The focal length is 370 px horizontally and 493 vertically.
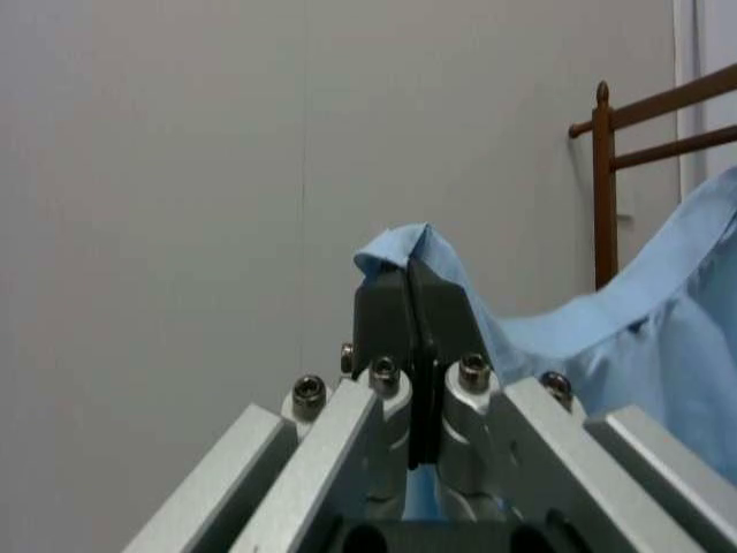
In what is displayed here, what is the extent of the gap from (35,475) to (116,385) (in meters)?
0.139

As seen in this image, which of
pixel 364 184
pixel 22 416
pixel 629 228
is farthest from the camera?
pixel 629 228

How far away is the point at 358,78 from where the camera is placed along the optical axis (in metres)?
0.747

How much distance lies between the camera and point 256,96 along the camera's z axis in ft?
2.226

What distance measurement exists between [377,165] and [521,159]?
0.363 m

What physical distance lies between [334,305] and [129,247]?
1.143 feet

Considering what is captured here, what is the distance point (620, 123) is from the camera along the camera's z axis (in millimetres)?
823

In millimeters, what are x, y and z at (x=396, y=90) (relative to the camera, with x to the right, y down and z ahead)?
(63, -293, 773)

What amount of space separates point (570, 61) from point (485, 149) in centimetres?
31.9

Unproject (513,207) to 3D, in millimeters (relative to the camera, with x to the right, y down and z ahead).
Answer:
(341, -123, 866)

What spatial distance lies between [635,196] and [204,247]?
1.085 metres

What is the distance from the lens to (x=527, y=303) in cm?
86.4

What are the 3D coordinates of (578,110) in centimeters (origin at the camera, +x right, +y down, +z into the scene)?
(53.5, -31.8, 93.3)

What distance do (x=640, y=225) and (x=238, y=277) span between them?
1.049 m

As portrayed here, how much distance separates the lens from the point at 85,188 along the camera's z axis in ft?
1.889

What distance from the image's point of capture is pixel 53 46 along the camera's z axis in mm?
566

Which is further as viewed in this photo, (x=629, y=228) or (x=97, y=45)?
(x=629, y=228)

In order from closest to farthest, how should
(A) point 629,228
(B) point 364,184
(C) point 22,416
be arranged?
(C) point 22,416
(B) point 364,184
(A) point 629,228

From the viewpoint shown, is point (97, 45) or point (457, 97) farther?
point (457, 97)

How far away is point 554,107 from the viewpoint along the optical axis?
2.977 feet

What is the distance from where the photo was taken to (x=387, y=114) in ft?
2.510

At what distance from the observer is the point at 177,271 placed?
0.615m
